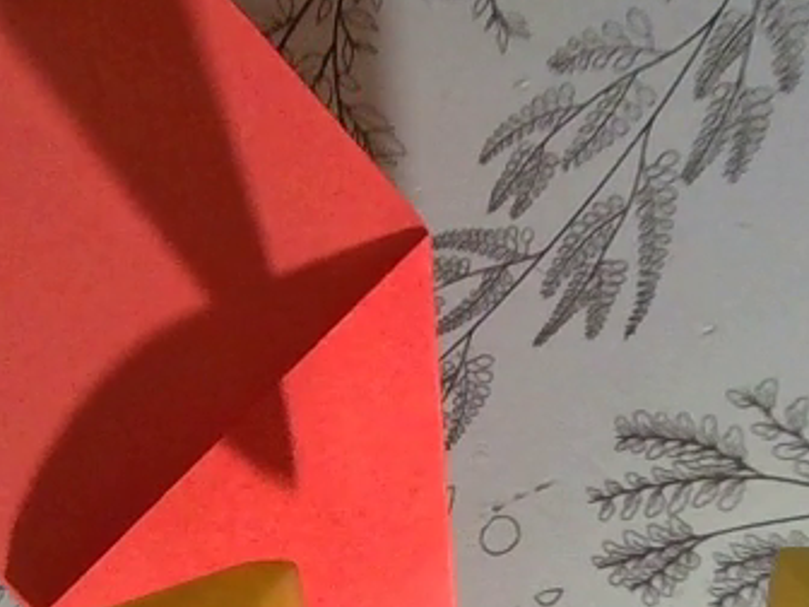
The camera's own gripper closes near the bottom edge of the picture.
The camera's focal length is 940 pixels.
Q1. I want to know how far the red sheet near (51, 283) is from the camera.
A1. Around 10.8 centimeters

Q2. What is the vertical displacement of the red sheet near (51, 283) from the gripper axis in the end effector's frame?
A2. Up by 2.2 centimeters

Q3. Where does the red sheet near (51, 283) sit, left or right, with respect to the gripper?
A3. Left

